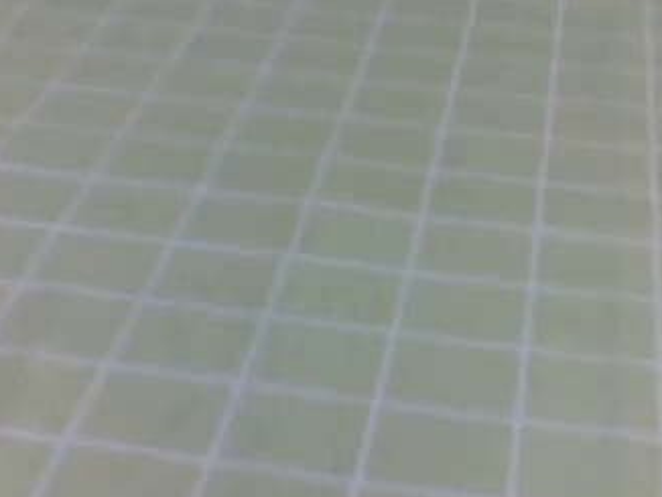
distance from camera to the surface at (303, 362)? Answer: Somewhere near 45.0 centimeters.
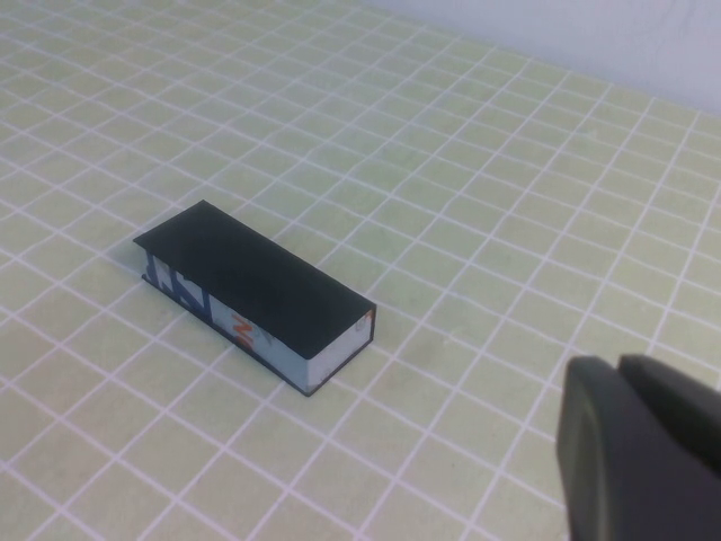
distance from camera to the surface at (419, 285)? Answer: Somewhere near 54.2 centimeters.
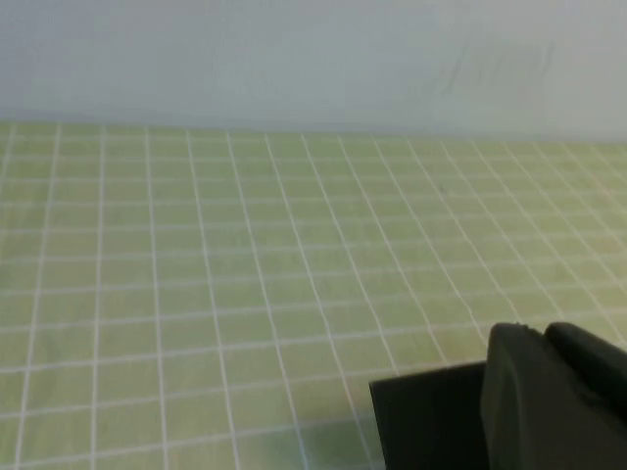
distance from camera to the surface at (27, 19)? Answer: Somewhere near 61.9 centimeters.
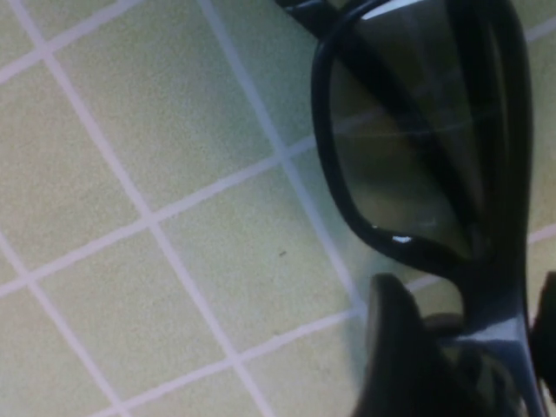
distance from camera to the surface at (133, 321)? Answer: Somewhere near 15.6 centimeters.
